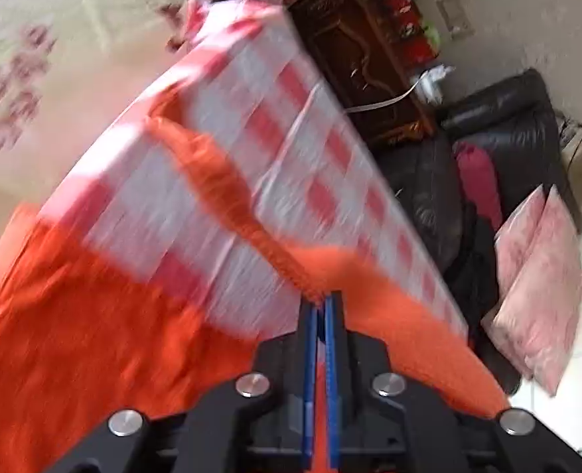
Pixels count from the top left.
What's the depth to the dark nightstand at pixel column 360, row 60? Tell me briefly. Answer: 113.4 cm, roughly.
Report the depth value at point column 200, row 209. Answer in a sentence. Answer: The camera is 34.7 cm from point column 200, row 209.
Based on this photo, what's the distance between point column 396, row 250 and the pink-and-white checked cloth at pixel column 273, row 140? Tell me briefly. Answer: Looks like 31.5 cm.
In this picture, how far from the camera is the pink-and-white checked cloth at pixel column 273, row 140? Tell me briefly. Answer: Approximately 46.0 cm.
